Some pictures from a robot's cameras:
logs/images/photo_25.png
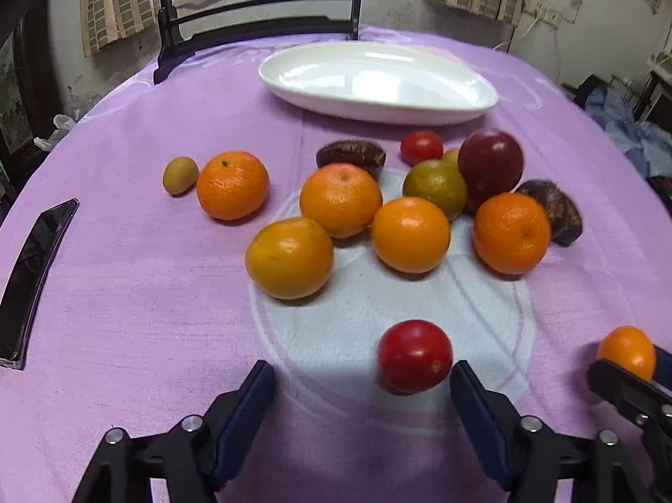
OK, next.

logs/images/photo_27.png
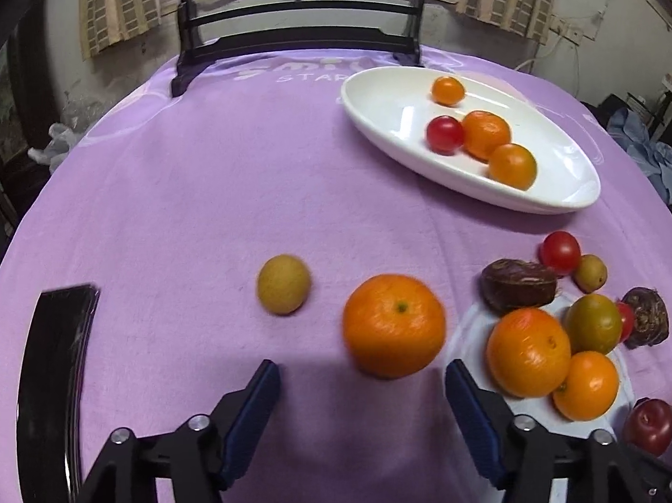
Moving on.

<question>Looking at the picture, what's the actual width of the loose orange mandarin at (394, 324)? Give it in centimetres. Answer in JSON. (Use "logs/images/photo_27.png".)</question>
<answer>{"answer_cm": 4.3}</answer>
